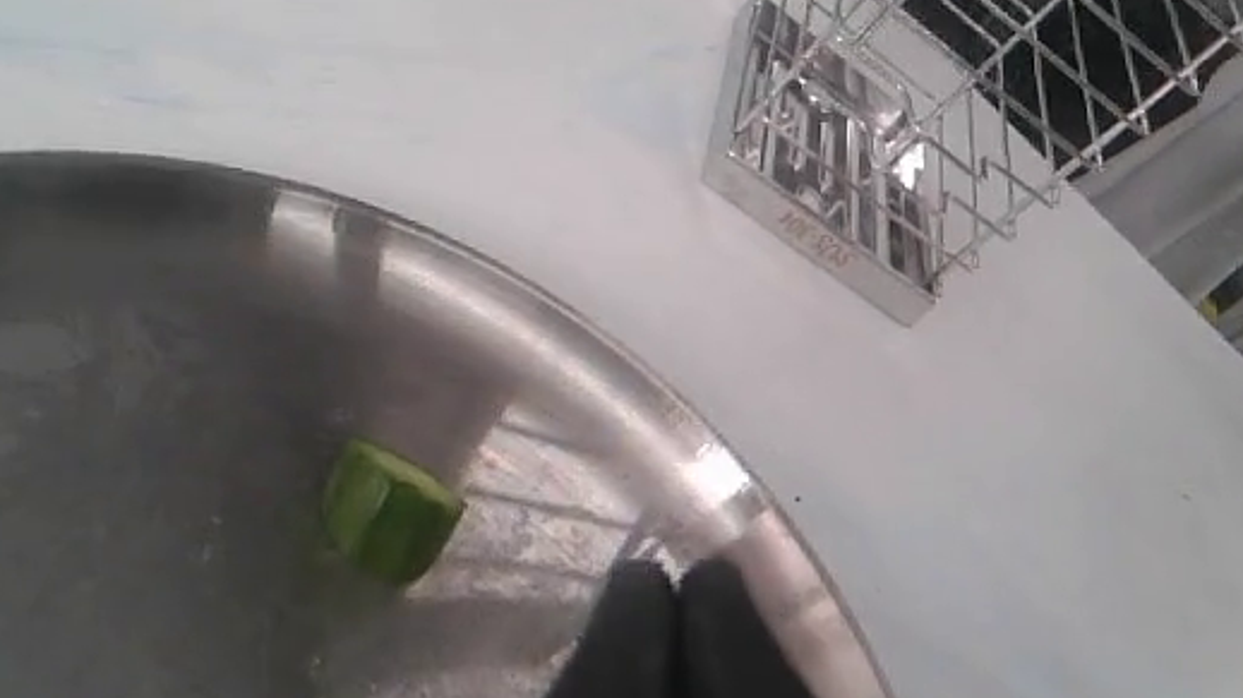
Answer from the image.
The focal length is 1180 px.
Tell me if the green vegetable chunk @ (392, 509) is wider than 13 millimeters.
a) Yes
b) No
a
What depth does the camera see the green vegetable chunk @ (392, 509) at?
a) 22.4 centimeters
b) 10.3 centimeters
a
